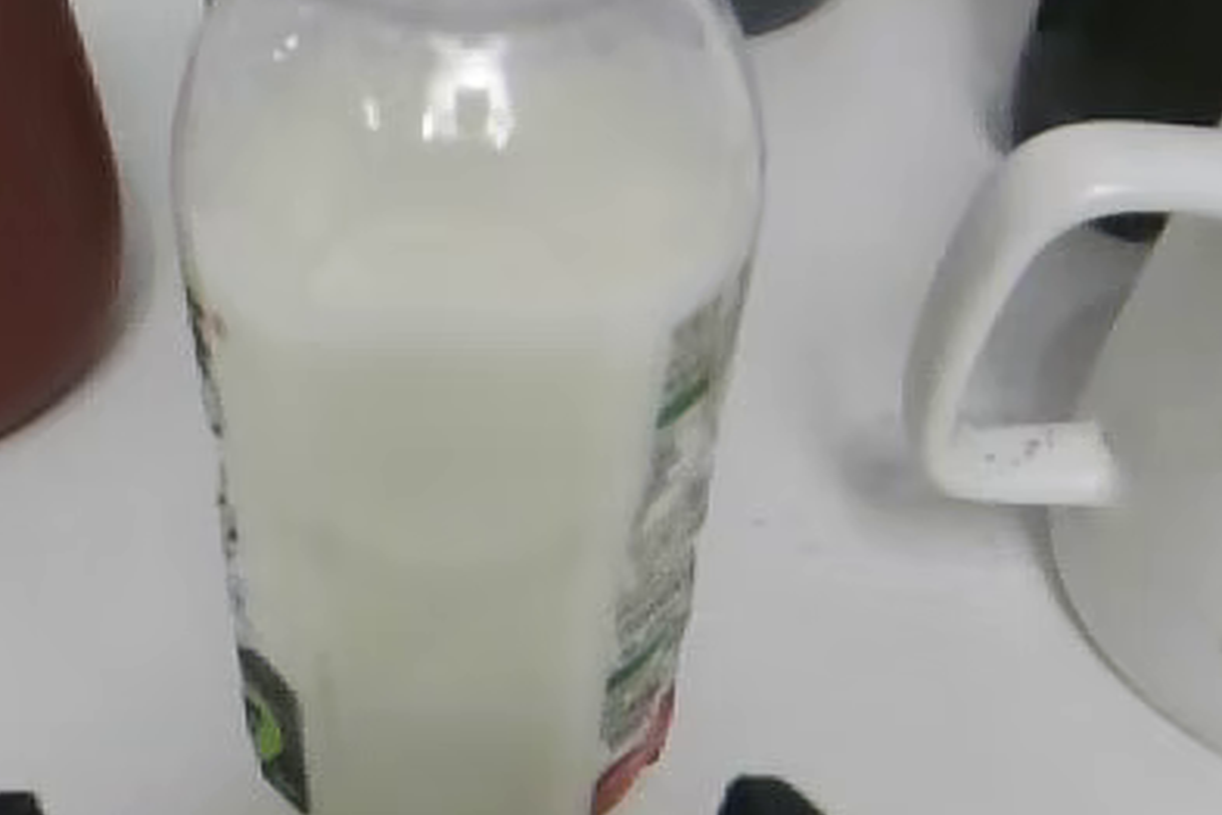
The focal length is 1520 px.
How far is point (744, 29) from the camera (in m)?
0.334
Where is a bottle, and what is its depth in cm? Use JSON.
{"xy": [471, 163], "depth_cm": 12.0}
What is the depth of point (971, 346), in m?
0.193
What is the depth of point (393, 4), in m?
0.117
